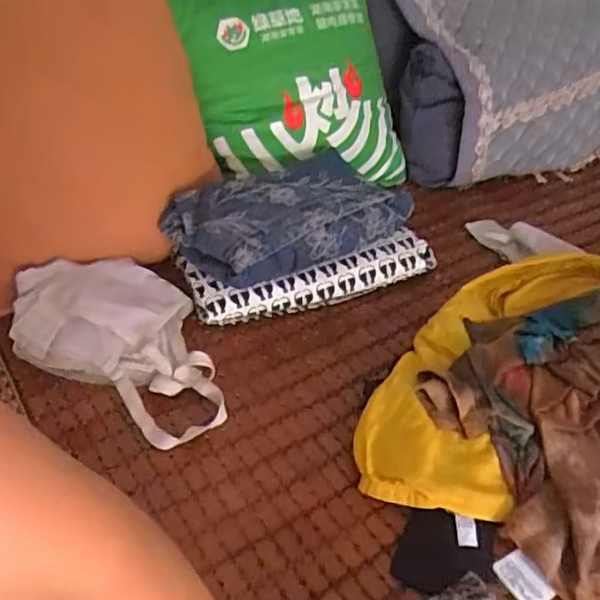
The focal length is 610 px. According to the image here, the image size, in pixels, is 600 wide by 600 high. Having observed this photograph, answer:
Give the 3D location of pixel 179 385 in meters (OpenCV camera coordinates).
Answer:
(-0.120, 0.085, 0.608)

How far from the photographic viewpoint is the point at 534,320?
2.321 ft

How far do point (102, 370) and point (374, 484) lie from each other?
0.973 ft

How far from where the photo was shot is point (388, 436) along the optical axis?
569mm

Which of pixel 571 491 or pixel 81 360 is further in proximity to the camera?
pixel 81 360

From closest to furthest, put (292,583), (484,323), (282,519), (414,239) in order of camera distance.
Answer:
(292,583) < (282,519) < (484,323) < (414,239)

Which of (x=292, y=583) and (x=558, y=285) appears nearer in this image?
(x=292, y=583)

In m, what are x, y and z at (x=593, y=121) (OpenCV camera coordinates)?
(0.522, -0.318, 1.085)

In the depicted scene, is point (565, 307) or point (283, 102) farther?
point (283, 102)

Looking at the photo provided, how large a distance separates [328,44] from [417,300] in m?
0.396

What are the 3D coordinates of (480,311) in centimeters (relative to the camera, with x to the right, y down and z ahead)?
(22.1, 1.4, 74.5)

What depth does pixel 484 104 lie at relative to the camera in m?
0.915

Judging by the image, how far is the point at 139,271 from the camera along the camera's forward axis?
72.1 cm

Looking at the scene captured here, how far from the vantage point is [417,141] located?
3.205 feet

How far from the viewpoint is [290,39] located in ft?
2.784

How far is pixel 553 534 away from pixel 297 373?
0.290 m

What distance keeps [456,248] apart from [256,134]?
13.05 inches

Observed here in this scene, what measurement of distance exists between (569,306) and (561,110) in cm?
43.5

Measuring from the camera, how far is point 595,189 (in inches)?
42.00

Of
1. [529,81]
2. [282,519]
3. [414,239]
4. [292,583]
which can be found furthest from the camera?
[529,81]

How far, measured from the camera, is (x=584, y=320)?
69.6 cm

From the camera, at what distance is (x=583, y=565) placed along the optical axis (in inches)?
19.10

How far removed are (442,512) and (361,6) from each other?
0.700 m
